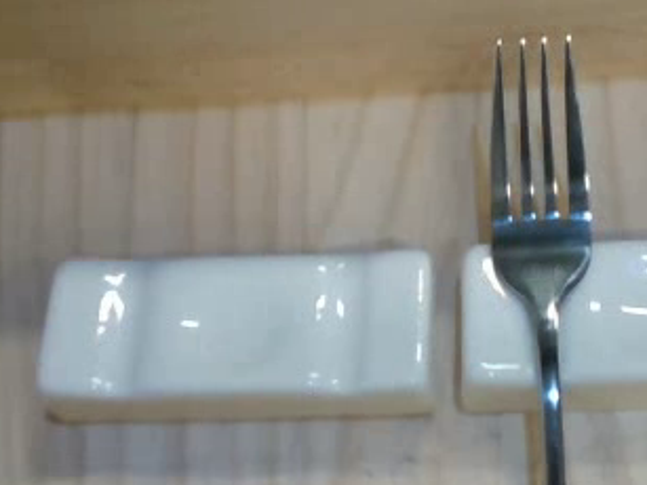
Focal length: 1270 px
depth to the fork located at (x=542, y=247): 33.2 cm
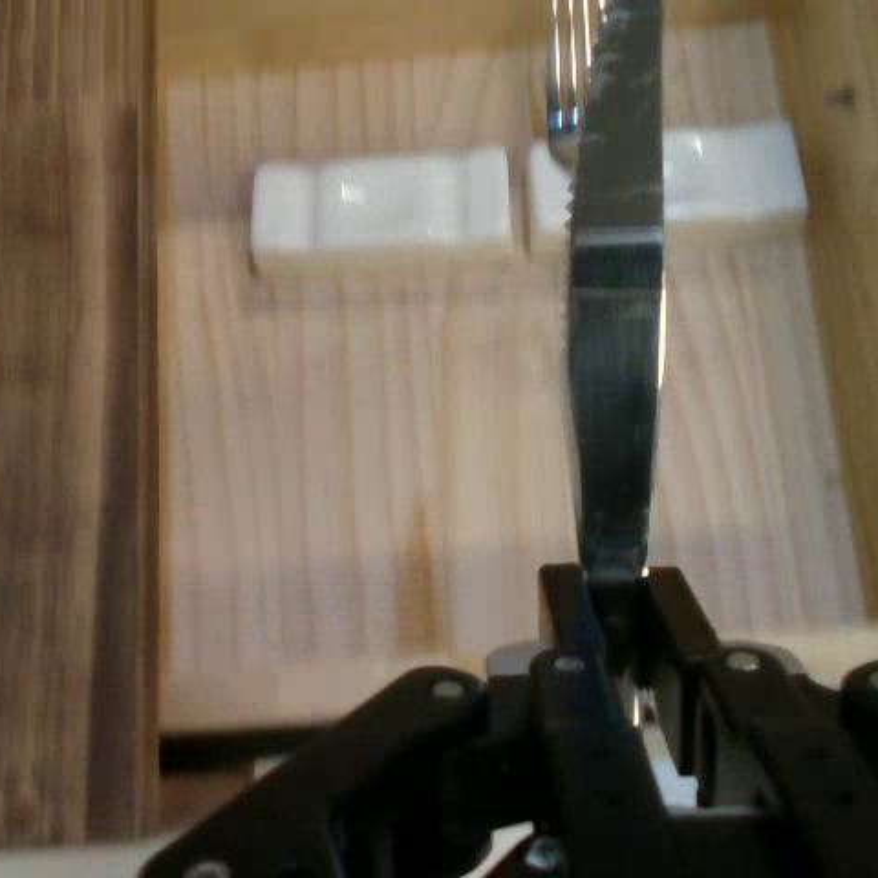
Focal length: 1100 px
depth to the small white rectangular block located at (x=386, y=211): 43.8 cm
